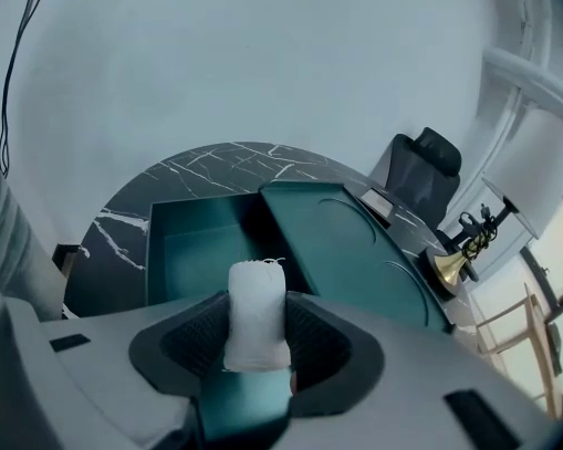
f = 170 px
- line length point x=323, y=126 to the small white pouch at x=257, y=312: 74.3 centimeters
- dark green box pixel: x=196, y=236
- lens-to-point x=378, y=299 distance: 13.8 centimeters
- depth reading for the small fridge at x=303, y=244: Not found
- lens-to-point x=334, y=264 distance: 15.0 centimeters
